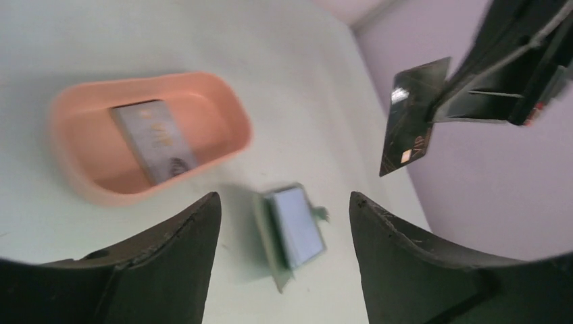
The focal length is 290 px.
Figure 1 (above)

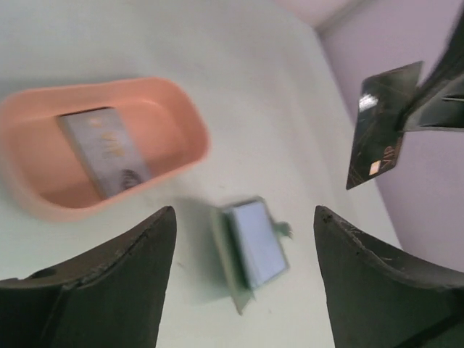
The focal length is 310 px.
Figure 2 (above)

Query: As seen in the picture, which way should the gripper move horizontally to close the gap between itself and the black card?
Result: right
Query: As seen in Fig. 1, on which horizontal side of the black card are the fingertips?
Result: left
